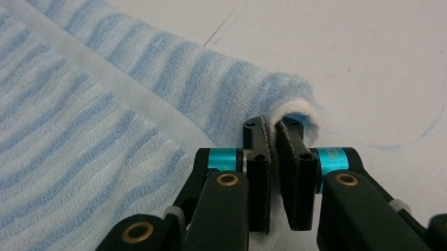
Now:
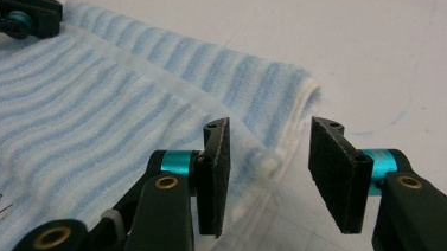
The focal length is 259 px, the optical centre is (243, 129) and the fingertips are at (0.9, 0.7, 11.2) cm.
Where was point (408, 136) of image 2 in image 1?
[441, 152]
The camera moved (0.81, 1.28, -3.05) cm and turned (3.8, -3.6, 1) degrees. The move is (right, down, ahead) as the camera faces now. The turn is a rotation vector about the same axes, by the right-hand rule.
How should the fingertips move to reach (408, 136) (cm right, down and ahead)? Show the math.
Match in image 1: (441, 152)
Lens distortion: small
Without the rotation = (441, 152) rotated by (-3.8, 3.6, -1) degrees = (470, 167)
Shift in x = 470 - 408 = 62 px
Pixels from centre = 470 - 243 = 227 px
Depth = (focal length * move right - pixels from centre * move ahead) / shift = (259 * 0.81 - 227 * (-3.05)) / 62 = (209.79 - (-692.35)) / 62 = 902.14 / 62 = 14.6 cm
Right of the camera = (x - centre x) * depth / focal length = (408 - 243) * 14.6 / 259 = 9.3 cm
Down from the camera = (y - centre y) * depth / focal length = (136 - 129) * 14.6 / 259 = 0.4 cm
Offset = (right, down, depth) - fingertips = (9.3, 0.4, 14.6) - (0.9, 0.7, 11.2) = (8.4, -0.3, 3.4) cm
Is that point where the fingertips would close? no
